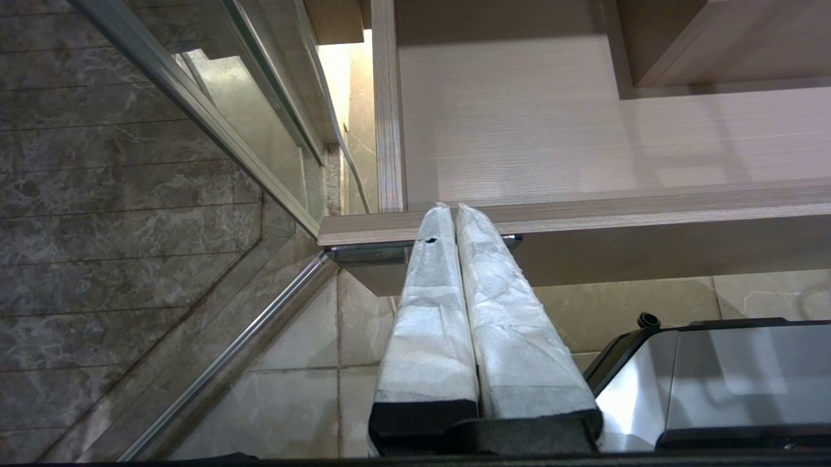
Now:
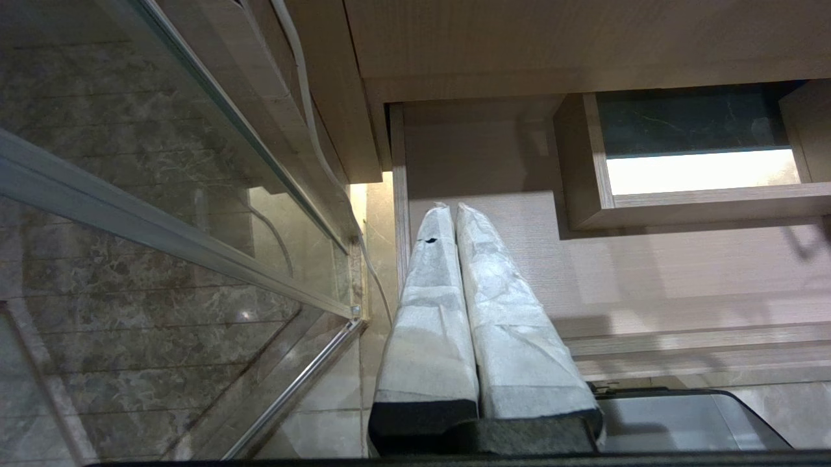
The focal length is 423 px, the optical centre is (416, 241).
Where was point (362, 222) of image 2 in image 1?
[341, 130]
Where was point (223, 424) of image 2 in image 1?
[152, 386]
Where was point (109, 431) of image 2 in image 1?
[1, 397]
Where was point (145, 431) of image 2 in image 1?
[47, 396]
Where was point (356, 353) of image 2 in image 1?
[333, 294]
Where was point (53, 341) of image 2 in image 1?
out of view
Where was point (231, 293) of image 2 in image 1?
[171, 218]
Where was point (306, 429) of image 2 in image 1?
[265, 394]
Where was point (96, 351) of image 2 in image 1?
out of view
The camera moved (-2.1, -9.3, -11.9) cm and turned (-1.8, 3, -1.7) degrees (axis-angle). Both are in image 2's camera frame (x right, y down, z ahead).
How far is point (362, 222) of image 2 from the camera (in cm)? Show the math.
Match in image 1: (341, 130)
Lens distortion: small
Corrected for the turn = (341, 130) rotated by (1.8, -3, 1.7) degrees = (321, 112)
Parallax in y = 112 - 222 = -110 px
Pixels from centre = 112 - 241 = -129 px
Depth = (focal length * move down - pixels from centre * move ahead) / parallax = (423 * (-9.3) - (-129) * (-11.9)) / (-110) = (-3933.9 - 1535.1) / (-110) = -5469 / (-110) = 49.7 cm
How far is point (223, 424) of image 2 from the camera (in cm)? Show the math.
Match in image 1: (152, 386)
Lens distortion: small
Corrected for the turn = (152, 386) rotated by (1.8, -3, 1.7) degrees = (119, 368)
Parallax in x = 119 - 223 = -104 px
Pixels from centre = 119 - 416 = -297 px
Depth = (focal length * move right - pixels from centre * move ahead) / parallax = (423 * (-2.1) - (-297) * (-11.9)) / (-104) = (-888.3 - 3534.3) / (-104) = -4422.6 / (-104) = 42.5 cm
